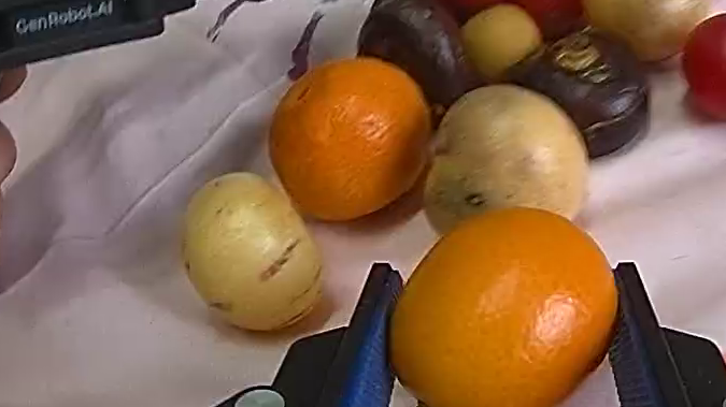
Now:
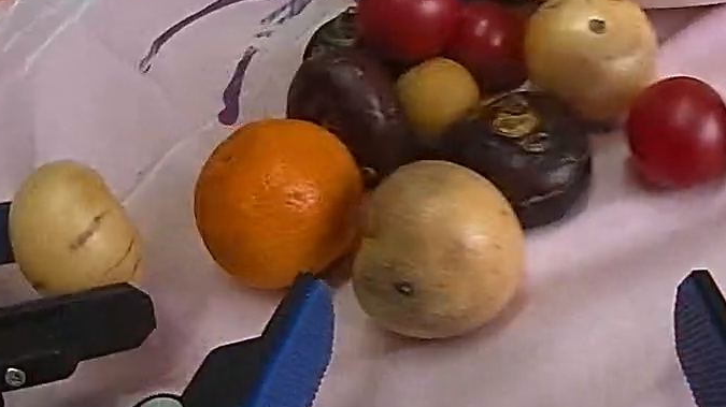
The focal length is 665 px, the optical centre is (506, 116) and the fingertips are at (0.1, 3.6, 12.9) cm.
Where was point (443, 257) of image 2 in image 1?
[511, 168]
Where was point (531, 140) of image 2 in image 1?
[593, 72]
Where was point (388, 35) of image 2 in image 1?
out of view
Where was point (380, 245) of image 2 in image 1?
[451, 159]
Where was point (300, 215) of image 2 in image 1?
[373, 142]
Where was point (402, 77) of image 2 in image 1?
[468, 23]
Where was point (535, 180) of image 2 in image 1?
[597, 109]
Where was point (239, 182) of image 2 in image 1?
[312, 113]
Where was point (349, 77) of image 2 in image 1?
[417, 19]
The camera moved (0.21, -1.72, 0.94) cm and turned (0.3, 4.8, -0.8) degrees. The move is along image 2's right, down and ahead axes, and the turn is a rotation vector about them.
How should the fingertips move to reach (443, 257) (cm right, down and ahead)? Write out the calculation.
In image 1: (511, 168)
Lens distortion: small
With the camera's turn undone = (511, 168) rotated by (-0.3, -4.8, 0.8) degrees = (454, 171)
Parallax in y = 171 - 257 = -86 px
Pixels from centre = 171 - 116 = 55 px
Depth = (focal length · move down - pixels from centre · move ahead) / parallax = (665 · (-1.72) - 55 · 0.94) / (-86) = (-1143.8 - 51.7) / (-86) = -1195.5 / (-86) = 13.9 cm
Right of the camera = (x - centre x) · depth / focal length = (443 - 506) · 13.9 / 665 = -1.3 cm
Down from the camera = (y - centre y) · depth / focal length = (257 - 116) · 13.9 / 665 = 2.9 cm
Offset = (right, down, depth) - fingertips = (-1.3, 2.9, 13.9) - (0.1, 3.6, 12.9) = (-1.4, -0.7, 1.0) cm
Between the fingers? maybe
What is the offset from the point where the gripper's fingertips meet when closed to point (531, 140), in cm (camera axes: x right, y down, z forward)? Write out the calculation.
In image 1: (593, 72)
Lens distortion: small
With the camera's turn undone = (593, 72) rotated by (-0.3, -4.8, 0.8) degrees = (537, 77)
Parallax in y = 77 - 140 = -63 px
Pixels from centre = 77 - 116 = -39 px
Depth = (focal length · move down - pixels from centre · move ahead) / parallax = (665 · (-1.72) - (-39) · 0.94) / (-63) = (-1143.8 - (-36.66)) / (-63) = -1107.14 / (-63) = 17.6 cm
Right of the camera = (x - centre x) · depth / focal length = (531 - 506) · 17.6 / 665 = 0.7 cm
Down from the camera = (y - centre y) · depth / focal length = (140 - 116) · 17.6 / 665 = 0.6 cm
Offset = (right, down, depth) - fingertips = (0.7, 0.6, 17.6) - (0.1, 3.6, 12.9) = (0.6, -3.0, 4.7) cm
Between the fingers? no
